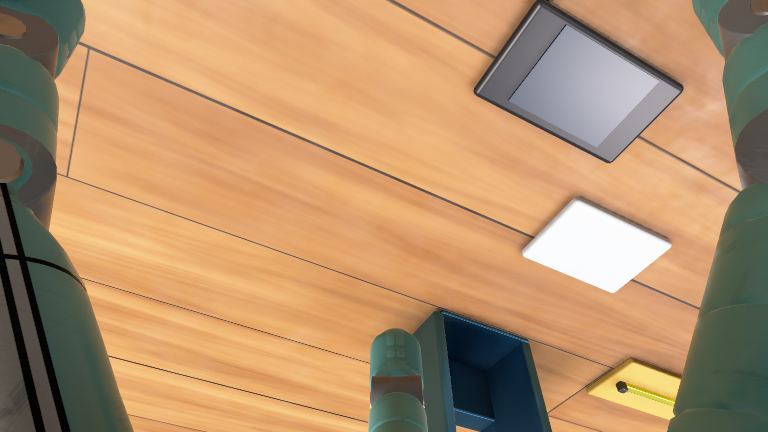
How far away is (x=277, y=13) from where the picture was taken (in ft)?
1.17

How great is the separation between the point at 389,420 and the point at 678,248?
460 millimetres

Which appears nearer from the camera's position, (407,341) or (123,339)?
(407,341)

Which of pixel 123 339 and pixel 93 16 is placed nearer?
pixel 93 16

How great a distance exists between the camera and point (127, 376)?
0.65 metres

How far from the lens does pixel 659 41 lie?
1.221 feet

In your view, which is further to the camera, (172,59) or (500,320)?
(500,320)

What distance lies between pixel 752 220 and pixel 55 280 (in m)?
0.08

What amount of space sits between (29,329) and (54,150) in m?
0.04

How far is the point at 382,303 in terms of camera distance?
0.56m

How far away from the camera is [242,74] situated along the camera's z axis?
0.39 meters

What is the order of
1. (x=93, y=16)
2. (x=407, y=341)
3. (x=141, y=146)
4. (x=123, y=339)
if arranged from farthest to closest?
1. (x=123, y=339)
2. (x=141, y=146)
3. (x=93, y=16)
4. (x=407, y=341)

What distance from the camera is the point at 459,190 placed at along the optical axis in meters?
0.46

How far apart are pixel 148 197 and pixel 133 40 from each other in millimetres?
146

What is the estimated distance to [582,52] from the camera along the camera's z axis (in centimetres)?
36.6

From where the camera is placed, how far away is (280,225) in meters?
0.48

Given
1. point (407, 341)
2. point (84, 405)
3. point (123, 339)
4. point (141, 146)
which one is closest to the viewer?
point (84, 405)

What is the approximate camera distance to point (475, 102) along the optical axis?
40.3 cm

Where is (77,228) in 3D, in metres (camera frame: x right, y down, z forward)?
(-0.286, 0.012, 0.486)

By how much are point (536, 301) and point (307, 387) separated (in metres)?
0.31

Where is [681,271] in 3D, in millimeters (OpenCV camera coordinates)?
(304, 57, 530)

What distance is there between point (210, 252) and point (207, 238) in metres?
0.02

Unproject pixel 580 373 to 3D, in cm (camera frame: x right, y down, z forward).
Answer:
(24.6, 19.7, 65.2)
